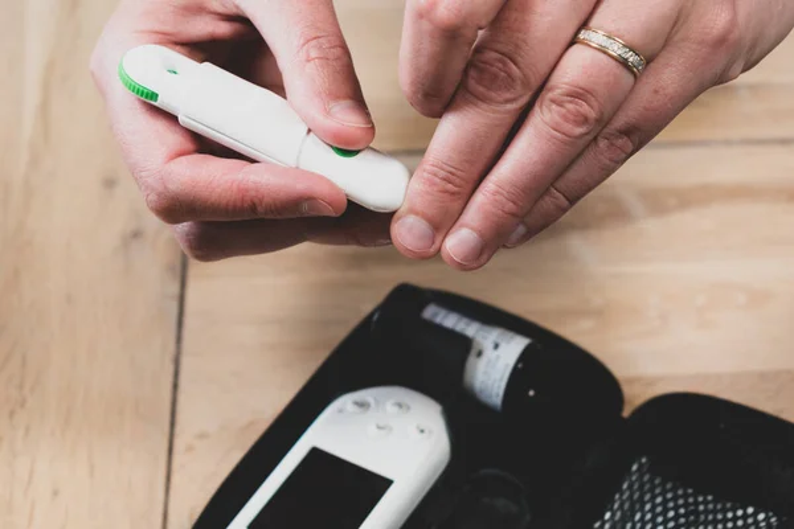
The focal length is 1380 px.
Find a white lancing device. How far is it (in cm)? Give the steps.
Location: (257, 124)
Opposite edges: (125, 58), (402, 196)
Span in the image = sqrt((402 - 125)**2 + (196 - 58)**2) = 309 px
Actual span ~ 9.2 cm
Distance = focal length * actual span / span in the image = 1380 * 9.2 / 309 = 41.1 cm
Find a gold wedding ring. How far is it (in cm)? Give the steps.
Location: (612, 49)
Opposite edges: (578, 31), (645, 66)
Span in the image = sqrt((645 - 578)**2 + (66 - 31)**2) = 76 px
Actual span ~ 2.1 cm
Distance = focal length * actual span / span in the image = 1380 * 2.1 / 76 = 38.1 cm
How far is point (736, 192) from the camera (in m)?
0.552
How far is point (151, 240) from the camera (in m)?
0.541
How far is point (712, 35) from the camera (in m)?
0.405
